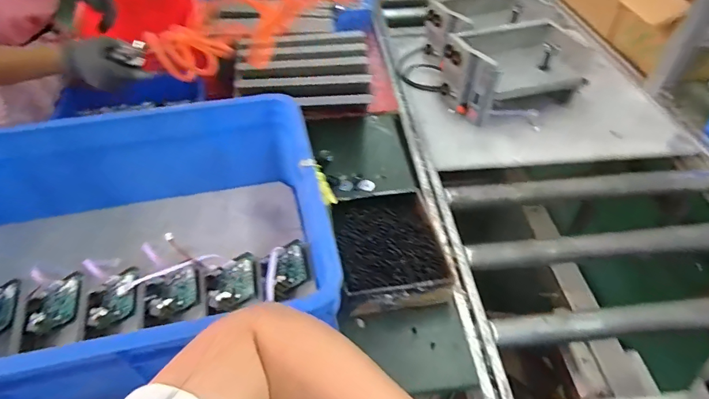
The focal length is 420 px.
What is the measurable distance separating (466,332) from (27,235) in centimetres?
75.6

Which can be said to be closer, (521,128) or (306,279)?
(306,279)

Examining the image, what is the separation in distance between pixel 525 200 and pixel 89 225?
852mm

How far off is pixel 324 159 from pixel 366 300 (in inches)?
14.15

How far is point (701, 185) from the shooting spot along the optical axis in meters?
0.932

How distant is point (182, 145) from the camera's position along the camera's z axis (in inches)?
29.93

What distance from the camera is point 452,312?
0.658m

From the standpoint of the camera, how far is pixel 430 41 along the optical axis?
3.811ft

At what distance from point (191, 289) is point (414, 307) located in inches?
13.13

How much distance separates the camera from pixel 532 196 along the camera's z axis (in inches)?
34.61

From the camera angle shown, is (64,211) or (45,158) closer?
(45,158)

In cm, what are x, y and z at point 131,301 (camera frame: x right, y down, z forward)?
(-30.4, 13.8, 57.2)

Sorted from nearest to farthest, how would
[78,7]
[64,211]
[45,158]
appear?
[45,158], [64,211], [78,7]

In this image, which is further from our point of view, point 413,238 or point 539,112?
point 539,112

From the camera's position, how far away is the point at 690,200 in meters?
1.309

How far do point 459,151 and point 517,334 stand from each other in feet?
1.320

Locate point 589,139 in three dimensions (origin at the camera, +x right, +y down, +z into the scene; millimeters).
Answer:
(520, -133, 930)

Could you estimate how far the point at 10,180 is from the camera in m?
0.701

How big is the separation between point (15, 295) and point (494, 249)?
0.741 meters

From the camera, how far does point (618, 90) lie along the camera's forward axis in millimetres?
1110

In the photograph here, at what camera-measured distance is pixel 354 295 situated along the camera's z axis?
2.052ft

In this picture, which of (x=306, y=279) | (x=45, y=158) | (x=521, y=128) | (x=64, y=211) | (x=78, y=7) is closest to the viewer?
(x=306, y=279)

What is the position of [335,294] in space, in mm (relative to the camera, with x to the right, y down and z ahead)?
(-21, 105, 465)
